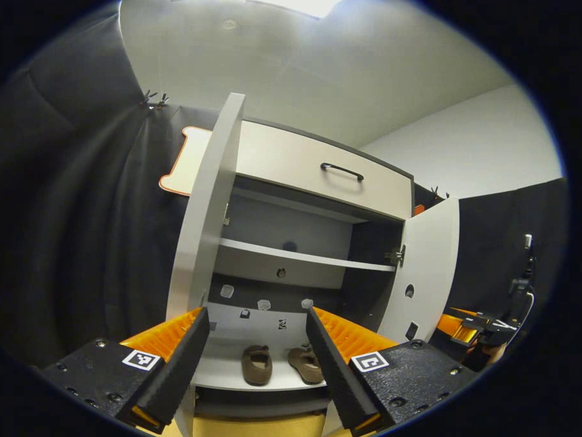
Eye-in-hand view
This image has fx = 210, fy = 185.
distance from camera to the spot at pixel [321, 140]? 45.7 cm
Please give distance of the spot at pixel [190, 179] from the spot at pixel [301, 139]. 40.5 cm
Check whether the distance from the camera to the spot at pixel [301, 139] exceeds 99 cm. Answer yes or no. no
